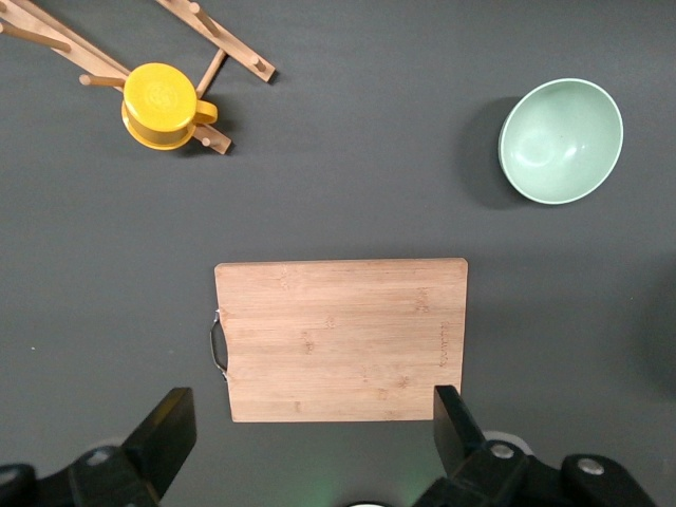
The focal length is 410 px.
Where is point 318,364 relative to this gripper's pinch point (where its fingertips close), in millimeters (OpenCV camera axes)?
(-22, 88, 409)

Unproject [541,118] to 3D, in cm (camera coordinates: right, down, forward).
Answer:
(23.9, -16.6, 48.6)

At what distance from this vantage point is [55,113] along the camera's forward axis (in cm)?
50.0

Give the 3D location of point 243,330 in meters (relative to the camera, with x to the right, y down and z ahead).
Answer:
(-0.134, 0.099, 0.562)

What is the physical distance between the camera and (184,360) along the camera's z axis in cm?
58.5

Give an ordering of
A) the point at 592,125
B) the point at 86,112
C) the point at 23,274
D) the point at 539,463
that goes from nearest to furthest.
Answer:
1. the point at 539,463
2. the point at 592,125
3. the point at 86,112
4. the point at 23,274

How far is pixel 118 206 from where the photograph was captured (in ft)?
1.733

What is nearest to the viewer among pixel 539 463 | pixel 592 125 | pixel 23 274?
pixel 539 463

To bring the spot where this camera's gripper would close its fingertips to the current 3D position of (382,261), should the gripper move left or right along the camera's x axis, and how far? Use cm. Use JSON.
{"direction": "right", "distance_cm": 6.5}

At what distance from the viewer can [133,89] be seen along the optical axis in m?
0.384

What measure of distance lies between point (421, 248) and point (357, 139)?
162 millimetres

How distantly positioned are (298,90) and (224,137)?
0.106 metres

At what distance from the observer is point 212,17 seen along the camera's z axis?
0.472m

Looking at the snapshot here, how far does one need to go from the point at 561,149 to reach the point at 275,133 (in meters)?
0.350

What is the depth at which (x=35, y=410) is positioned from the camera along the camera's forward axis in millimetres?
609

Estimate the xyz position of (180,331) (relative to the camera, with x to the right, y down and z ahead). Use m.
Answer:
(-0.226, 0.103, 0.573)

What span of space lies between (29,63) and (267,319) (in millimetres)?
423

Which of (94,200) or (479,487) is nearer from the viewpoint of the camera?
(479,487)

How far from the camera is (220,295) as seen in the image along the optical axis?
550 mm

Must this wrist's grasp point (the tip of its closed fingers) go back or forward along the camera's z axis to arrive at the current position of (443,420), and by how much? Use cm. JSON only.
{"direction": "back", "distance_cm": 2.8}

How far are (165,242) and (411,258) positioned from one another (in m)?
0.326

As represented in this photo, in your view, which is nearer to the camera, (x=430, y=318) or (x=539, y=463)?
(x=539, y=463)

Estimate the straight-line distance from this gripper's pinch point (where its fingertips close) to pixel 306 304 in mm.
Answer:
388

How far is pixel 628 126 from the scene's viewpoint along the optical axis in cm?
49.6

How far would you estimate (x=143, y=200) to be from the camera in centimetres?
52.6

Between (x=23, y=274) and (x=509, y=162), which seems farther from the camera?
(x=23, y=274)

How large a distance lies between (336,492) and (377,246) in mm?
403
